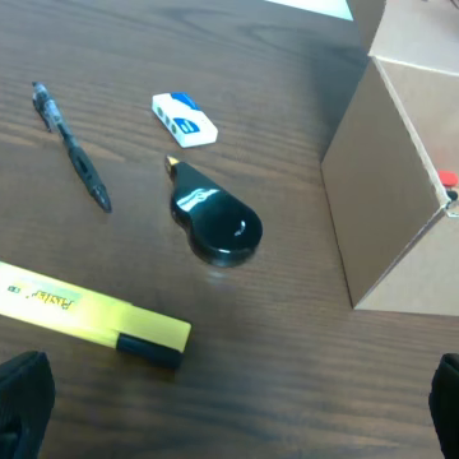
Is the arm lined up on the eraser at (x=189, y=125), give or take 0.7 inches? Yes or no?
No.
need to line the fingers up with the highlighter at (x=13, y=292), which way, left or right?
Left.
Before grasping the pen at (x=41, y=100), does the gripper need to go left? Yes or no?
Yes.
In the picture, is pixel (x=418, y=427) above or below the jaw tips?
Below.
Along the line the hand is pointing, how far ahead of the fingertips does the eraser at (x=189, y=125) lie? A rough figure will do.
25 centimetres.
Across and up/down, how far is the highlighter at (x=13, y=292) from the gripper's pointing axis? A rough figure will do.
11 centimetres left and 5 centimetres down.
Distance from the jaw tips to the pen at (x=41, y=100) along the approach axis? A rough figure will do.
25 centimetres.
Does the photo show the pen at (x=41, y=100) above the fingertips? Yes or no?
Yes.
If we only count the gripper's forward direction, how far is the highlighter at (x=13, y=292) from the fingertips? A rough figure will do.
10 centimetres.
